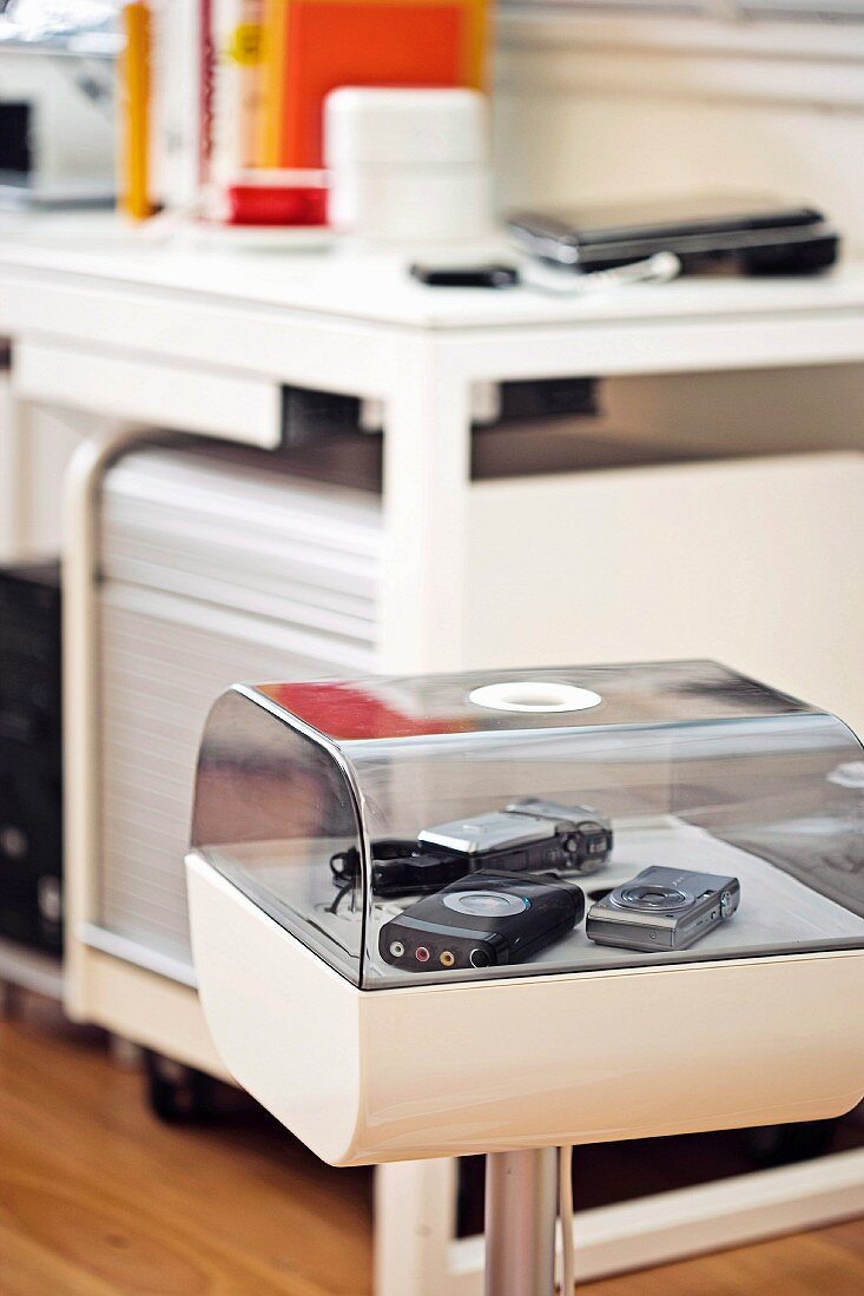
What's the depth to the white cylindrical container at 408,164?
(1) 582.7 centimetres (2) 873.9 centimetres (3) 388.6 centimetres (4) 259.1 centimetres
4
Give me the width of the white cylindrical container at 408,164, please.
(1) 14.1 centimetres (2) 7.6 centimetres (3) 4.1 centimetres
1
